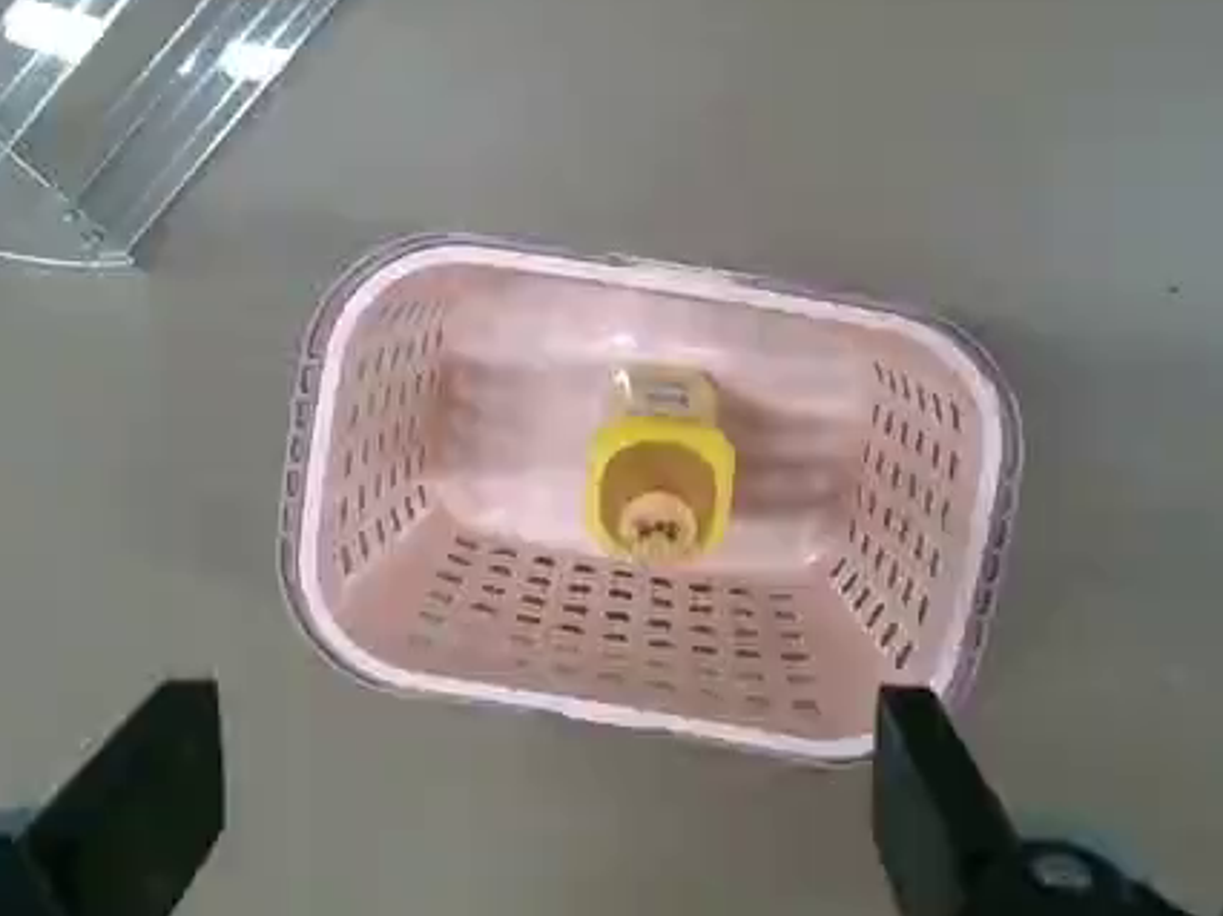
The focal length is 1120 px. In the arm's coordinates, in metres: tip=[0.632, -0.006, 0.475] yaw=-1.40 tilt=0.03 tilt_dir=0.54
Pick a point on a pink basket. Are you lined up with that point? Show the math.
Pink basket: at (446, 575)
Spot straight below the gripper: (622, 349)
Gap right in the image ≈ -0.090 m
Gap up in the image ≈ -0.111 m
Image right, in the arm's axes = (cos(yaw), sin(yaw)) = (cos(-1.40), sin(-1.40)) = (0.170, -0.985)
Image up, in the arm's axes = (-sin(yaw), cos(yaw)) = (0.985, 0.170)
Move = gap right × image right + gap up × image up = -0.090 × (0.170, -0.985) + (-0.111) × (0.985, 0.170) = (-0.125, 0.070) m
Target = tip + move = (0.632, -0.006) + (-0.125, 0.070) = (0.507, 0.064) m
Length of the move = √((-0.125)² + 0.070²) = 0.143 m
Lined up (within 0.02 m)? 0.143 ≥ 0.02, so no
